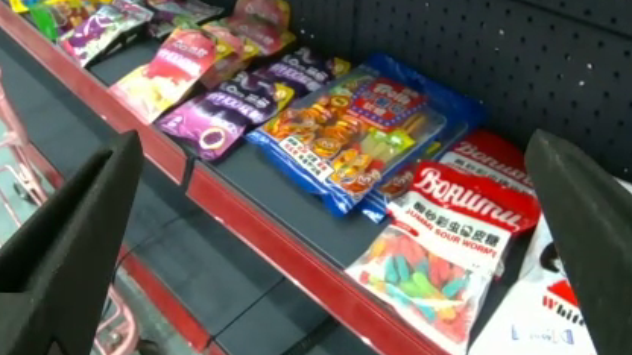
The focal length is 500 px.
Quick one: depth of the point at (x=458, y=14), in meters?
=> 0.576 m.
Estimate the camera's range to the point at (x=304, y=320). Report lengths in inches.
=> 34.1 in.
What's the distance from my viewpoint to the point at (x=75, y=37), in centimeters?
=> 74.3 cm.
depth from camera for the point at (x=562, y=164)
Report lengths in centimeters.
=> 11.3 cm.
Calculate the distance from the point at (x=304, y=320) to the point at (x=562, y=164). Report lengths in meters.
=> 0.797 m.
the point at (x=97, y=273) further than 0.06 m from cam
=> Yes.
